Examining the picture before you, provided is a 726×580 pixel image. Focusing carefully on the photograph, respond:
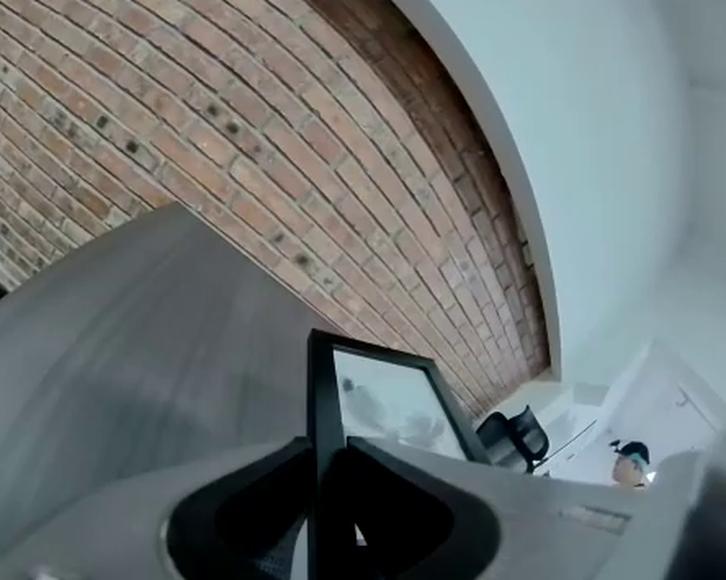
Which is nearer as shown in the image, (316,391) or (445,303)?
(316,391)

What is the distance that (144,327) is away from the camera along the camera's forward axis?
0.745 feet

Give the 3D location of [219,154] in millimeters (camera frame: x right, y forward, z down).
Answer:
(-322, 492, -327)

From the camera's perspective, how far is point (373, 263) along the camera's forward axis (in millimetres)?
741

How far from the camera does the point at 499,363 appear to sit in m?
1.22

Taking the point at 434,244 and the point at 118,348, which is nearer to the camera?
the point at 118,348

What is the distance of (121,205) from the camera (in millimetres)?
448

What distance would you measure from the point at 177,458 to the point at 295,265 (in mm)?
561

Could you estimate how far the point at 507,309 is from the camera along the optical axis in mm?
1025

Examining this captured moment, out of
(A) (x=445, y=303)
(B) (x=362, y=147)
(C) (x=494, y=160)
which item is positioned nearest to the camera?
(B) (x=362, y=147)

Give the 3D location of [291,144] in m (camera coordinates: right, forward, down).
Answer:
(-0.159, 0.536, -0.349)

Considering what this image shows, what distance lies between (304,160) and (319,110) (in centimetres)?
12.6

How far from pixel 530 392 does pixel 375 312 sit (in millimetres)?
1334

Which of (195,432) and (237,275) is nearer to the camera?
(195,432)

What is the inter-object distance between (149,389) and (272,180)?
0.53 m

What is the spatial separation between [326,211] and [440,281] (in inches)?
17.88

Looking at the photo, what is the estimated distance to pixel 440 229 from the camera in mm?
754

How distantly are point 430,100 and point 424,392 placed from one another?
715 mm

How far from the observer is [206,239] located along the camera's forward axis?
1.639ft

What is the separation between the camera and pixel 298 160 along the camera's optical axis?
0.56m

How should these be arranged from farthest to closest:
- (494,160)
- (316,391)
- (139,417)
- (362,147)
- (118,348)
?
1. (494,160)
2. (362,147)
3. (118,348)
4. (139,417)
5. (316,391)

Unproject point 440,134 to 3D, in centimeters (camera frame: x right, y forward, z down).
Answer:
(21.6, 62.2, -42.4)

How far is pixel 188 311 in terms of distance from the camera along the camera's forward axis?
0.31 m
